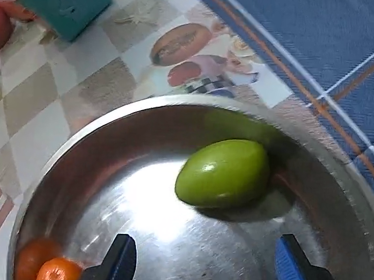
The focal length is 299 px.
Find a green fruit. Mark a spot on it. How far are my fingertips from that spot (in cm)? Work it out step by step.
Where the fingertips would meet: at (205, 246), depth ≈ 12.9 cm
Green fruit: at (222, 172), depth ≈ 16.3 cm
Forward = object depth - fingertip depth = 16.3 - 12.9 = 3.4 cm
Right of the fingertips ≈ 1.0 cm
Down from the fingertips ≈ -3.2 cm
Total distance = sqrt(forward^2 + right^2 + down^2) = sqrt(3.4^2 + 1.0^2 + (-3.2)^2) = 4.8 cm
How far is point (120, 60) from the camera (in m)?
0.242
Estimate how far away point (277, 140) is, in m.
0.162
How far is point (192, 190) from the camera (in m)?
0.170
